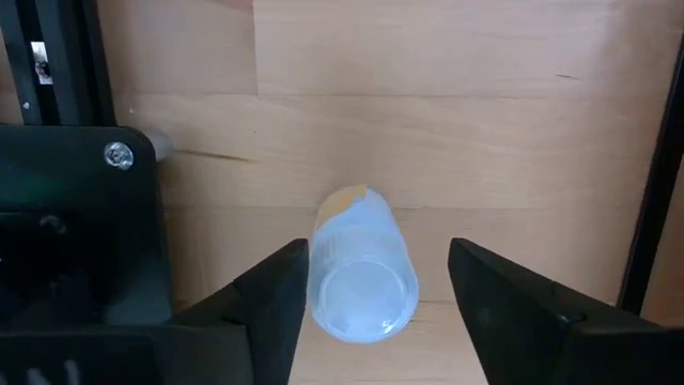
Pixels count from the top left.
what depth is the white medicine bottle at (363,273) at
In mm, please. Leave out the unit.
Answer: 91
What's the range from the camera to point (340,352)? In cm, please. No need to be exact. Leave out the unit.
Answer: 17
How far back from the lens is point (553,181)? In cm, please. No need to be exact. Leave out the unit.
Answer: 15
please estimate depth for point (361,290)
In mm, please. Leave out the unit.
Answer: 91
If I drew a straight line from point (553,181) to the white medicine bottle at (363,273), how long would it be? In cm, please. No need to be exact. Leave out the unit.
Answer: 11
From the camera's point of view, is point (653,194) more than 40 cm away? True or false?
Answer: False.
